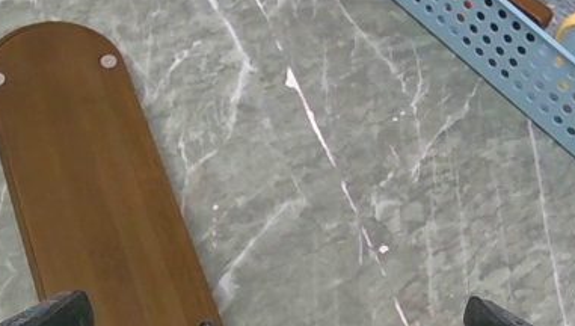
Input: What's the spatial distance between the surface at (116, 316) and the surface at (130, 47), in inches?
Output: Roughly 9.3 in in a straight line.
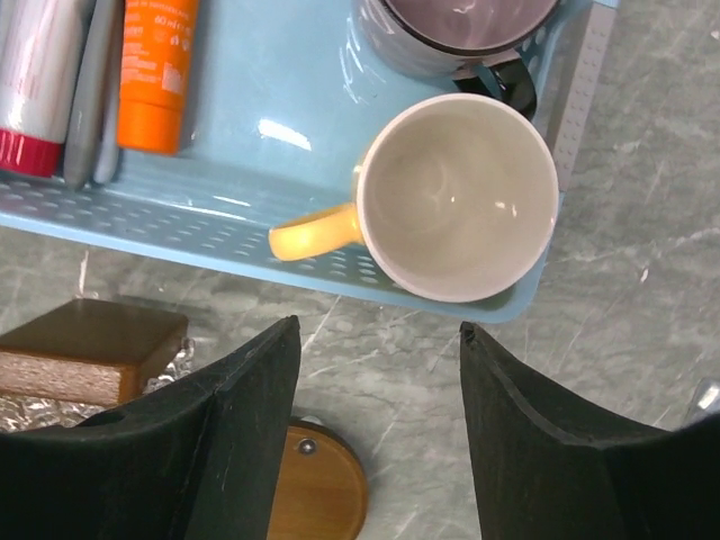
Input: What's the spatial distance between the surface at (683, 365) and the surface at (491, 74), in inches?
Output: Roughly 9.9 in in a straight line.
